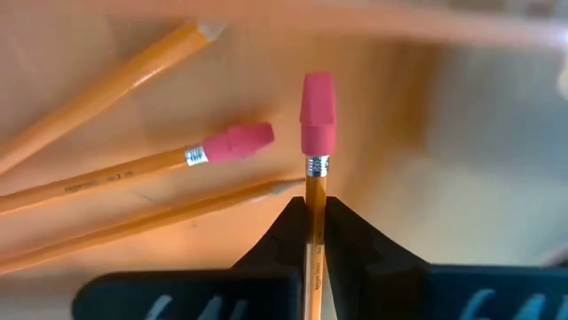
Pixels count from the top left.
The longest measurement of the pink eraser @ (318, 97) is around 1 inch.
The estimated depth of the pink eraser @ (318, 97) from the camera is 3 inches.
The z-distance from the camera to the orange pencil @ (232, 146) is 4 inches.
